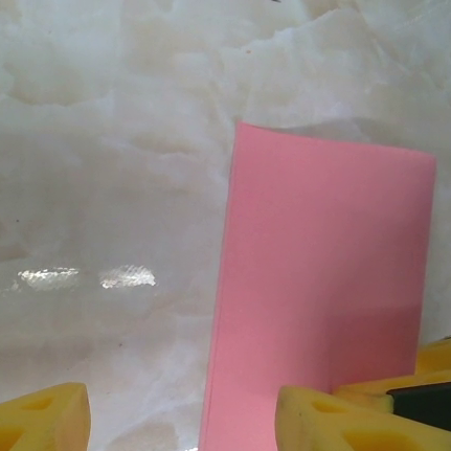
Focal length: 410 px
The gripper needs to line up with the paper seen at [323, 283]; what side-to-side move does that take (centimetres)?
right 5.6

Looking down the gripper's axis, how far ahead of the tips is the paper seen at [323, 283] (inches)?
3.0

